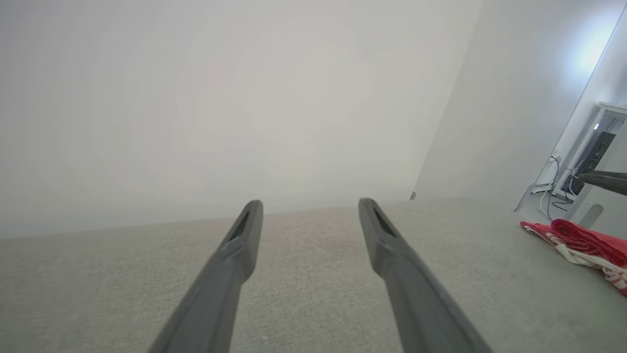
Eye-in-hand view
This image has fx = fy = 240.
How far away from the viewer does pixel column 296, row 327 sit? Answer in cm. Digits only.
19.4

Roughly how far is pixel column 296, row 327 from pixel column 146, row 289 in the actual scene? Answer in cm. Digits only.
13.6

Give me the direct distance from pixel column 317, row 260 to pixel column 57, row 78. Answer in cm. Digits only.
41.6

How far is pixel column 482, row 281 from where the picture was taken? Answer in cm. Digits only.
28.5

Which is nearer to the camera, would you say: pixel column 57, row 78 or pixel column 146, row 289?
pixel column 146, row 289

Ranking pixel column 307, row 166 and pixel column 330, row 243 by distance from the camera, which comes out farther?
pixel column 307, row 166

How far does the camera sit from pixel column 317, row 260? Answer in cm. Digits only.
27.1

